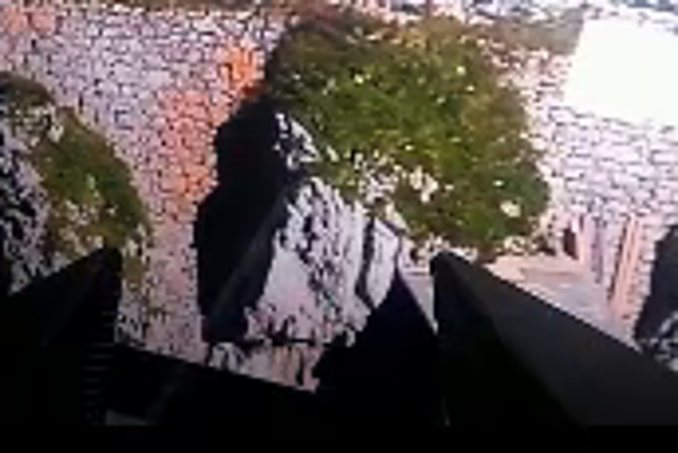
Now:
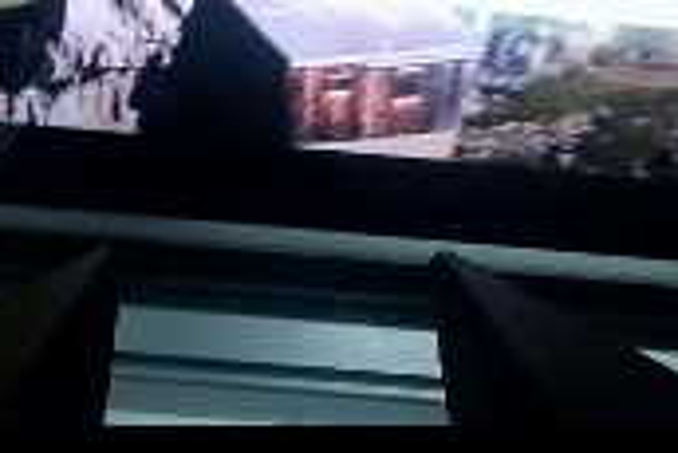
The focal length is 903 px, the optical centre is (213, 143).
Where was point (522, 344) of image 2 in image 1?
on the gripper
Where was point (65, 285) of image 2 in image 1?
on the gripper
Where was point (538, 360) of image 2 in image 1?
on the gripper
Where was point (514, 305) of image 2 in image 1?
on the gripper
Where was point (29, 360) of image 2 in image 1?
on the gripper
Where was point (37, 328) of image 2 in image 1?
on the gripper
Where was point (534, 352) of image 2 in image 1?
on the gripper
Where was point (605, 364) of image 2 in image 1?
on the gripper
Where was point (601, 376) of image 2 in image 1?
on the gripper
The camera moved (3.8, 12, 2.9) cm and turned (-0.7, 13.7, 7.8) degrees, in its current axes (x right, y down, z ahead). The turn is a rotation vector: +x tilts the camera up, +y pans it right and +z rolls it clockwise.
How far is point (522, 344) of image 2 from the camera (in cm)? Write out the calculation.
Match in image 1: it moves with the camera, so can't triangulate
Estimated depth ≈ 12.9 cm
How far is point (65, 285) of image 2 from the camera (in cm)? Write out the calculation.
Match in image 1: it moves with the camera, so can't triangulate
Estimated depth ≈ 14.6 cm
